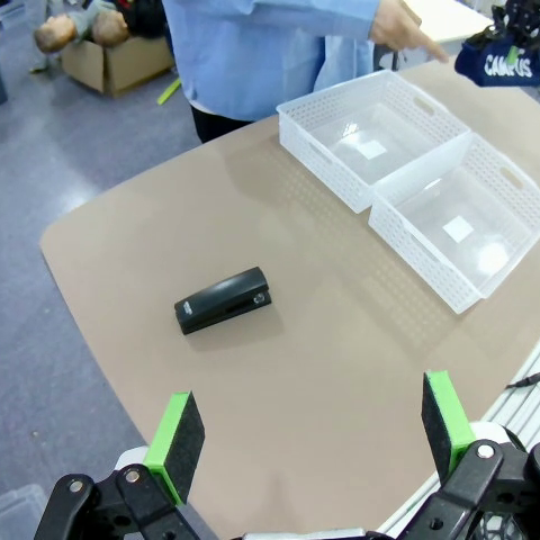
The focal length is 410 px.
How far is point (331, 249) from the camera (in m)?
0.58
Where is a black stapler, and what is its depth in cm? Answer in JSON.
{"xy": [241, 293], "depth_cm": 47.9}
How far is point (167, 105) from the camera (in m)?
2.12
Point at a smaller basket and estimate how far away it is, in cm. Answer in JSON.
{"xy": [459, 213], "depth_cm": 64.4}
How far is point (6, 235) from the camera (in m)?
1.60
